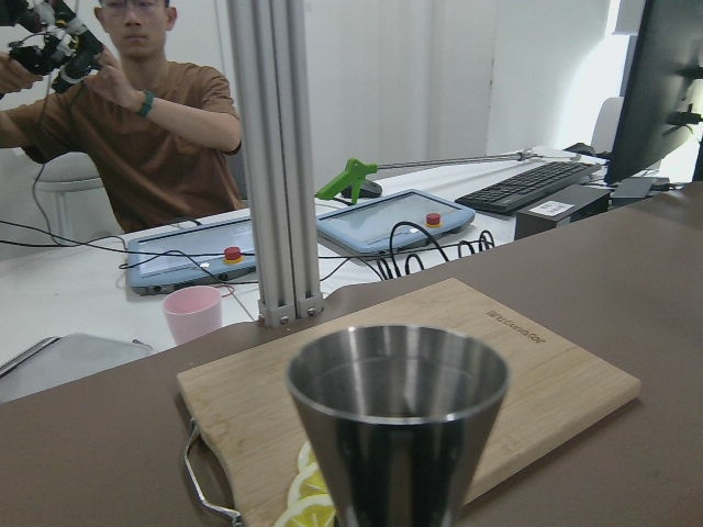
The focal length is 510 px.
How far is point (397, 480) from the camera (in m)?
0.175
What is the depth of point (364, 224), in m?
1.034
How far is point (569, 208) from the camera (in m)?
0.964
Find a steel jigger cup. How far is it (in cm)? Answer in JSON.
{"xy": [379, 458], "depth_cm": 17.4}
